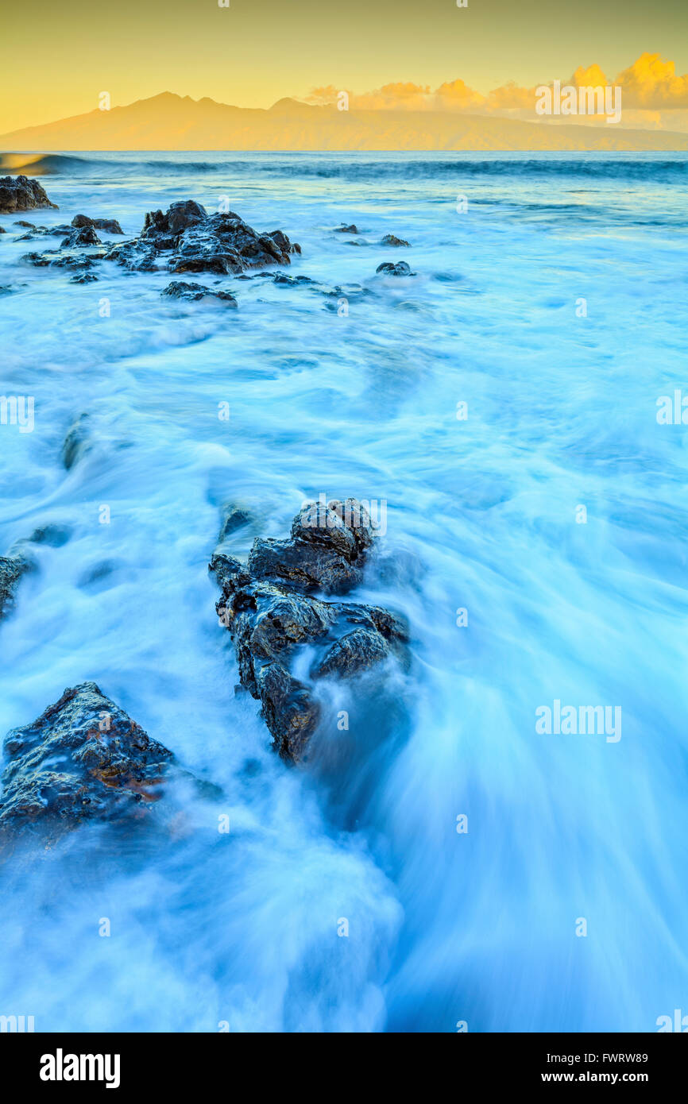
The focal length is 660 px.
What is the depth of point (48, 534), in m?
4.832
